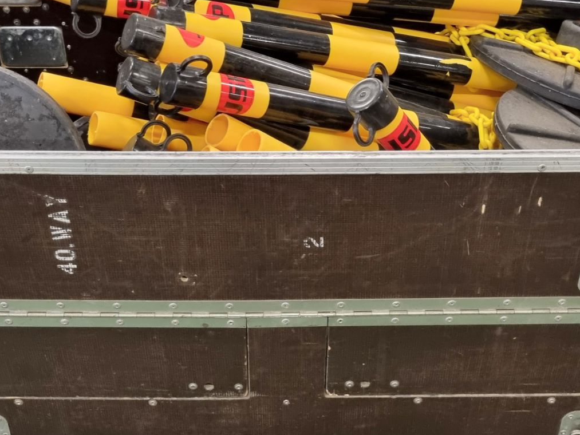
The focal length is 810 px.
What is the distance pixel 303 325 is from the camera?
1330 mm

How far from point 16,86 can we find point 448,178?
2.31 feet

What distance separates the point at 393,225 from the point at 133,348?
0.48 meters

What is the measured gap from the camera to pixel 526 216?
48.2 inches

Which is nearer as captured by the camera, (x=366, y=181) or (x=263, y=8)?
(x=366, y=181)

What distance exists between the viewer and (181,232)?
4.02 feet

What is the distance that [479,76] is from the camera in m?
1.66

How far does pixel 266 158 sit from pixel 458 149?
0.49 metres

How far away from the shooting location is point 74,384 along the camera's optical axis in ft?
4.57

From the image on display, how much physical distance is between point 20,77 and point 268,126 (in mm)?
436

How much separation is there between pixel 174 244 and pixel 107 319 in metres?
0.19

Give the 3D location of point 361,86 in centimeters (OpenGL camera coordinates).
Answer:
(11, 21, -130)

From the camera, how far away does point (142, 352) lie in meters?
1.35

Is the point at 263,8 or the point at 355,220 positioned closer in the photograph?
the point at 355,220

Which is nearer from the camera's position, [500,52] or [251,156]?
[251,156]

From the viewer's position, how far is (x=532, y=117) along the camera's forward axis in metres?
1.48

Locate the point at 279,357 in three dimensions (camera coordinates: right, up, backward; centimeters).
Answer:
(-2, -24, -137)

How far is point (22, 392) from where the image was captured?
1.40 metres

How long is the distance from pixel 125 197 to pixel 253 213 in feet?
0.62

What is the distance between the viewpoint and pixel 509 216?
122 centimetres

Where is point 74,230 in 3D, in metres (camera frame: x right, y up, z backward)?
(-0.33, -0.02, -1.22)
